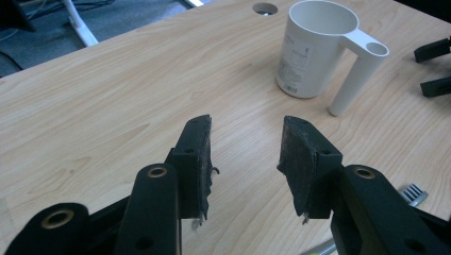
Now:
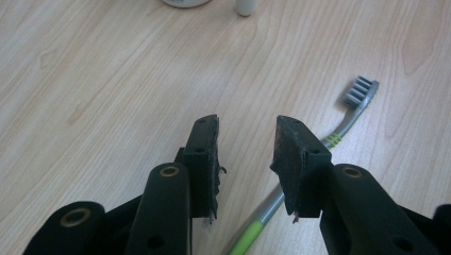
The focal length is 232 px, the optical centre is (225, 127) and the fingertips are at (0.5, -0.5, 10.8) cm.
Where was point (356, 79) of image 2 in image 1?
[410, 185]
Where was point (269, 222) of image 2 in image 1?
out of view
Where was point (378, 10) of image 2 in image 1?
[434, 145]
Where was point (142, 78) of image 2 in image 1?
[253, 128]
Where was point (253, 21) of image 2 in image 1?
[338, 121]
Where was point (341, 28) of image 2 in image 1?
[403, 147]
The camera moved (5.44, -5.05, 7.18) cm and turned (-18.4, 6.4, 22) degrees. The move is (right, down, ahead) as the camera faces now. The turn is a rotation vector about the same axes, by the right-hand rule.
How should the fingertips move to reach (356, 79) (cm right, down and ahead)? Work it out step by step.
Same point in image 1: (410, 185)
Lens distortion: small
With the camera's turn undone = (410, 185) rotated by (18.4, -6.4, -22) degrees = (368, 45)
Parallax in y = 45 - 79 = -34 px
Pixels from centre = 45 - 127 = -82 px
Depth = (focal length * move down - pixels from centre * move ahead) / parallax = (232 * (-5.05) - (-82) * 7.18) / (-34) = (-1171.6 - (-588.76)) / (-34) = -582.84 / (-34) = 17.1 cm
Right of the camera ≈ 9.8 cm
Down from the camera ≈ -3.6 cm
From the fingertips = (right, down, depth) - fingertips = (9.8, -3.6, 17.1) - (0.5, -0.5, 10.8) = (9.3, -3.1, 6.3) cm
Between the fingers? no
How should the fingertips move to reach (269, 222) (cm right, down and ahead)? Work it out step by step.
Same point in image 1: out of view, so can't triangulate
Estimated depth ≈ 15.5 cm
Right of the camera = (x - centre x) * depth / focal length = (269 - 225) * 15.5 / 232 = 2.9 cm
Down from the camera = (y - centre y) * depth / focal length = (222 - 127) * 15.5 / 232 = 6.3 cm
From the fingertips = (right, down, depth) - fingertips = (2.9, 6.3, 15.5) - (0.5, -0.5, 10.8) = (2.4, 6.8, 4.7) cm
Between the fingers? no
